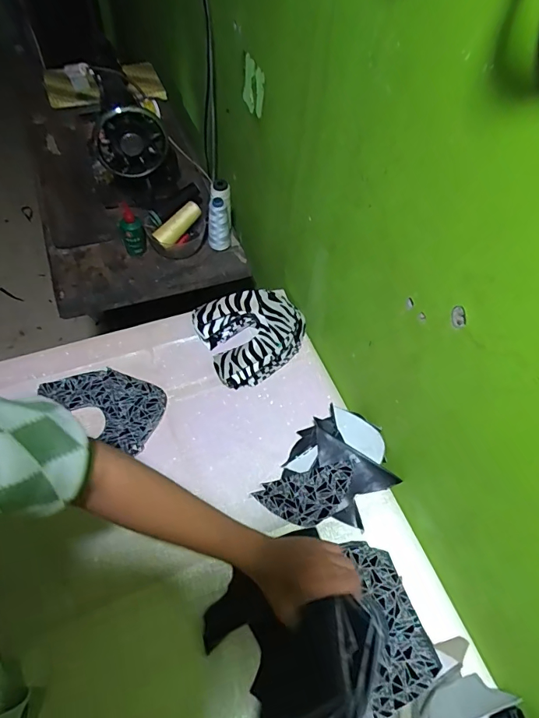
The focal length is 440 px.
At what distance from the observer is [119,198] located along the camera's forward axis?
974 millimetres

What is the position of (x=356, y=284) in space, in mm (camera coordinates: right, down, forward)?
(125, -107, 626)

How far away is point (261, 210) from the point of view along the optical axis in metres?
1.12

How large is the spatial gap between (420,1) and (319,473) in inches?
22.11

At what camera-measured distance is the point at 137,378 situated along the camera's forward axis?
751 mm

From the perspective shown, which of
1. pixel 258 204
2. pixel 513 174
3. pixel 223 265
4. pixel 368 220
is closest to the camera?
pixel 513 174

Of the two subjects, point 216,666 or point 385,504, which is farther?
point 385,504

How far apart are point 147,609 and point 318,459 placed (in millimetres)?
308

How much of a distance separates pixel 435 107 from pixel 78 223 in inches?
33.64

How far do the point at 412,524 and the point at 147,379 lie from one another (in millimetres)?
484

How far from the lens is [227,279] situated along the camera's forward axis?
3.105ft

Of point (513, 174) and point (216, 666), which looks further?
point (216, 666)

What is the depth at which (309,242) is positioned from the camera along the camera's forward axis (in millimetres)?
731

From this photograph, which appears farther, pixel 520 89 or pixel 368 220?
pixel 368 220

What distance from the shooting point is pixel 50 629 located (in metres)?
0.55

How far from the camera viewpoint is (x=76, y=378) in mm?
744

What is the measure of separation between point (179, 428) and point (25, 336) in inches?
52.31

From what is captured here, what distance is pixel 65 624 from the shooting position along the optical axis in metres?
0.56

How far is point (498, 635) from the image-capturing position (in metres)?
0.53

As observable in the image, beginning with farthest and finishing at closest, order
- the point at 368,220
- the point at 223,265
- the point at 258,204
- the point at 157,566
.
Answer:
the point at 258,204, the point at 223,265, the point at 157,566, the point at 368,220

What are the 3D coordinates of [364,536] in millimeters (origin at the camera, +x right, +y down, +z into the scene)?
(141, 262, 644)

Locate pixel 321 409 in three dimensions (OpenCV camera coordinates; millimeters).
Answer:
(88, 85, 737)

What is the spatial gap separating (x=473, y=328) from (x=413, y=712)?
0.45 meters
